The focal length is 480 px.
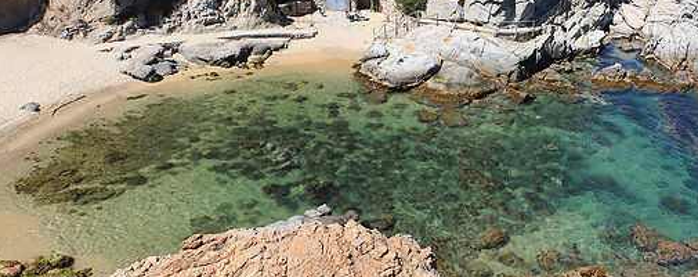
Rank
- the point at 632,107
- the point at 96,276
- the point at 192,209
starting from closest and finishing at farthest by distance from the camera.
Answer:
the point at 96,276 < the point at 192,209 < the point at 632,107

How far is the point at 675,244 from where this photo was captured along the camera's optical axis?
1644 cm

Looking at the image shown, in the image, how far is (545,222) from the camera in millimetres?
17476

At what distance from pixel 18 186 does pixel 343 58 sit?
20.9m

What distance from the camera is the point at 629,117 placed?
26.3 meters

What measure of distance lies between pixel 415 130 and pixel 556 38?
14.5m

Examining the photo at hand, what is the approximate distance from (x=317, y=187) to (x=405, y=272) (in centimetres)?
960

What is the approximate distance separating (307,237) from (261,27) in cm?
2976

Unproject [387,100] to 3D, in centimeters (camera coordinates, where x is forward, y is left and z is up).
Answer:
(2764, -213, 214)

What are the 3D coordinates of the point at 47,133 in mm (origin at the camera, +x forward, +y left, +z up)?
(22423, 14597, 237)

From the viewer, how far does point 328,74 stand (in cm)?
3110

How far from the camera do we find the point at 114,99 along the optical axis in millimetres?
26647

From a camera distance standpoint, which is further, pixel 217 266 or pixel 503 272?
pixel 503 272

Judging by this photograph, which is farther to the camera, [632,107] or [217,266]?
[632,107]

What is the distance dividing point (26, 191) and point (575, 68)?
31469 millimetres

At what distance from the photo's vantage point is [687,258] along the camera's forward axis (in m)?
15.9

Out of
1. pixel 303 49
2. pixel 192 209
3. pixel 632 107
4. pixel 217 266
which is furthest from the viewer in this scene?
pixel 303 49

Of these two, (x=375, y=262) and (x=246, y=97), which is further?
(x=246, y=97)

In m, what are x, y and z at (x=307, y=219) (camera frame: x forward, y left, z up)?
(15.69, 1.38, -2.64)

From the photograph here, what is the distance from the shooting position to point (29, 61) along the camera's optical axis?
96.3 feet

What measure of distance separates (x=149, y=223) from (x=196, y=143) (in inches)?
252

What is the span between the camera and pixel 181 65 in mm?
31701

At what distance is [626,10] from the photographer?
43329 mm
